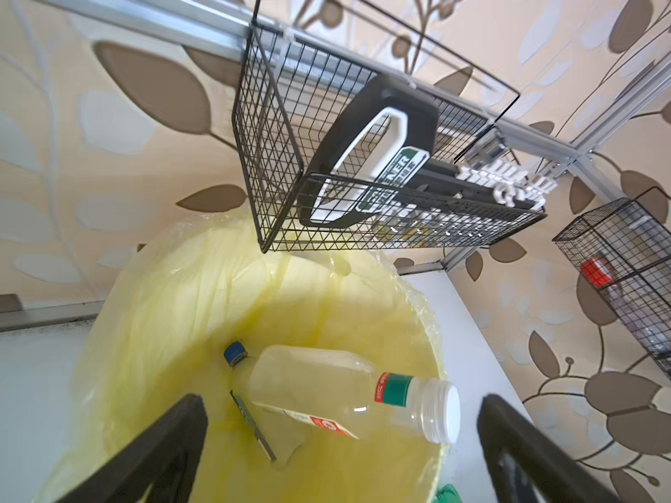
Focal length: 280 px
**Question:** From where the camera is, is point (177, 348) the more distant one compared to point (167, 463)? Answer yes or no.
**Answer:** yes

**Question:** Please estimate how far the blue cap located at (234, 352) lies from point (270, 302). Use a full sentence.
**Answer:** The distance of the blue cap located at (234, 352) from point (270, 302) is about 0.115 m.

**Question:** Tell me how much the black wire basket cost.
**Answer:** Can't tell its price from a photo

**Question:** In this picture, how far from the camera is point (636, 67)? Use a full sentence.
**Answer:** The picture puts point (636, 67) at a depth of 0.482 m.

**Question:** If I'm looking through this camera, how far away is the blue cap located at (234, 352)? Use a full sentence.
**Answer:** Along the camera's viewing axis, the blue cap located at (234, 352) is 0.441 m out.

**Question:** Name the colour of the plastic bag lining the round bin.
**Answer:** Pale yellow

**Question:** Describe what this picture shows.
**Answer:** A gripper's dark fingers are over a bin lined with a yellow bag that holds a clear plastic bottle, with black wire baskets mounted above it in front of leaf-patterned wallpaper.

